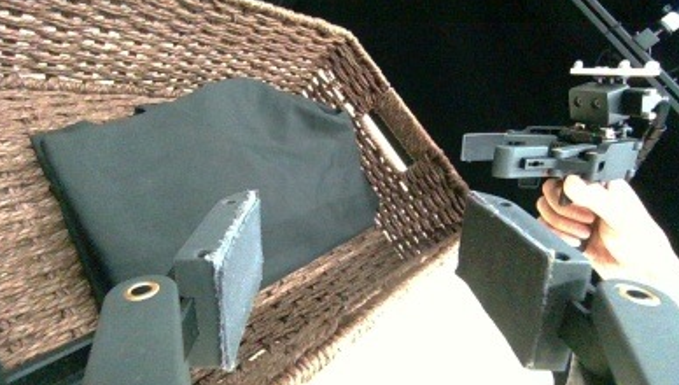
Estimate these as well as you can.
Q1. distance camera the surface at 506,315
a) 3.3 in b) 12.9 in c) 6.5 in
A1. a)

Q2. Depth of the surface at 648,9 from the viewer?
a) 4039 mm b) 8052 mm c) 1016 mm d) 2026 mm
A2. c)

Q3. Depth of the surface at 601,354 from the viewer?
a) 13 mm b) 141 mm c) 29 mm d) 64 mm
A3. d)

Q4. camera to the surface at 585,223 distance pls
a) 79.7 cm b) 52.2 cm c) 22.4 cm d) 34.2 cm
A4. d)

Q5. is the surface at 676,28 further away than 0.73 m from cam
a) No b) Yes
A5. b)

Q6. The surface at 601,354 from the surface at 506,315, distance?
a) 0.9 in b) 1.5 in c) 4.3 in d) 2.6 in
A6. a)

